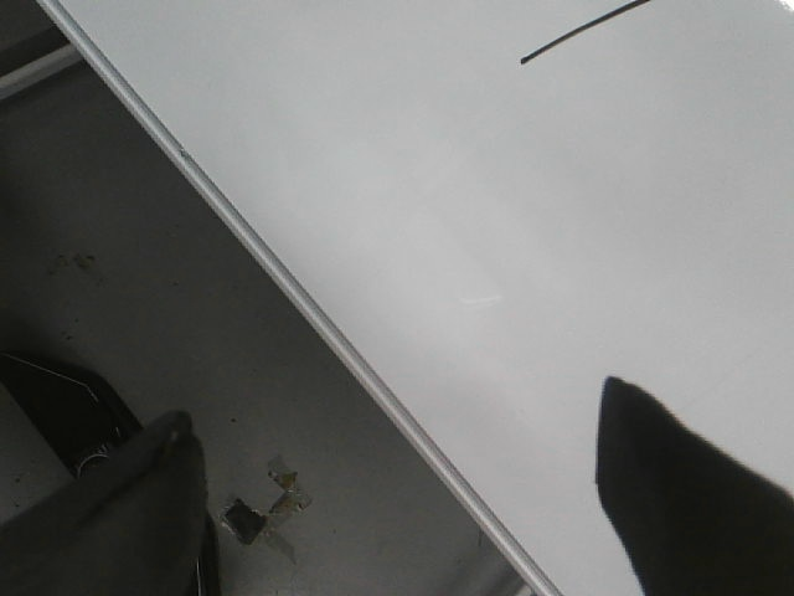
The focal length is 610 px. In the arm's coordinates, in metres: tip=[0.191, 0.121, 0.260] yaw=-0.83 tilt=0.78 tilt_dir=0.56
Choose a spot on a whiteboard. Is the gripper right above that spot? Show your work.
Whiteboard: pixel (521, 248)
Where the gripper would land: (303, 536)
Error right in the picture ≈ 0.102 m
Error up in the picture ≈ 0.137 m
Picture right, in the arm's axes = (cos(yaw), sin(yaw)) = (cos(-0.83), sin(-0.83)) = (0.675, -0.738)
Picture up, in the arm's axes = (-sin(yaw), cos(yaw)) = (0.738, 0.675)
Move = error right × picture right + error up × picture up = 0.102 × (0.675, -0.738) + 0.137 × (0.738, 0.675) = (0.170, 0.017) m
Goal = tip + move = (0.191, 0.121) + (0.170, 0.017) = (0.361, 0.138) m
Distance to move = √(0.170² + 0.017²) = 0.171 m
Lined up (within 0.02 m)? 0.171 ≥ 0.02, so no
